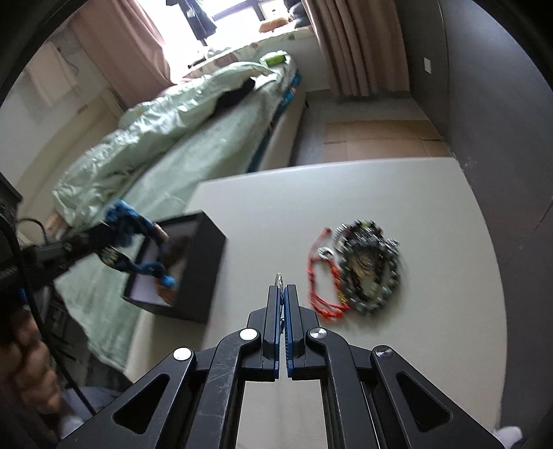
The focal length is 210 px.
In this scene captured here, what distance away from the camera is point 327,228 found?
0.746 feet

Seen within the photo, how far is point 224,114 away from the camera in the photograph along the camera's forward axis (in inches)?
23.65

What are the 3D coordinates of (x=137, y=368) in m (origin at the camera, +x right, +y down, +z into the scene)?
(-0.190, 0.175, 0.197)

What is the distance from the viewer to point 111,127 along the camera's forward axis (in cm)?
150.8

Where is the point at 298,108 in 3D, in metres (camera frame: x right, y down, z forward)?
(0.115, -0.760, 1.083)

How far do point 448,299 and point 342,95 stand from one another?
157.7 cm

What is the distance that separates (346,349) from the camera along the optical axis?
6.6 centimetres

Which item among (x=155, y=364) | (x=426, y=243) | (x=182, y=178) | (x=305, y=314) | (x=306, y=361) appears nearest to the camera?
(x=306, y=361)

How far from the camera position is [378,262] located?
0.598 ft

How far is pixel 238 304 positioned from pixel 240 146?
1.422 ft

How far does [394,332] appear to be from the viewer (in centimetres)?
14.6

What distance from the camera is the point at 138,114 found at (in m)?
1.021

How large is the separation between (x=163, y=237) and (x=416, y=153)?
106.1 centimetres

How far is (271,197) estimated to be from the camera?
287 mm

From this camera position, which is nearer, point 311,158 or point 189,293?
point 189,293

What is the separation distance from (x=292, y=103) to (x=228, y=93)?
48.2 centimetres

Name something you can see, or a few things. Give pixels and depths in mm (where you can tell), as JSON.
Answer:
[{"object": "box", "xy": [207, 249], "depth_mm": 231}, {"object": "white table", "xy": [346, 193], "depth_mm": 245}, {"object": "red cord bracelet", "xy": [316, 276]}, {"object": "blue ornament", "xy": [138, 221], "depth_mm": 128}]

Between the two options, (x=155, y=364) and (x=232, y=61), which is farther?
(x=232, y=61)
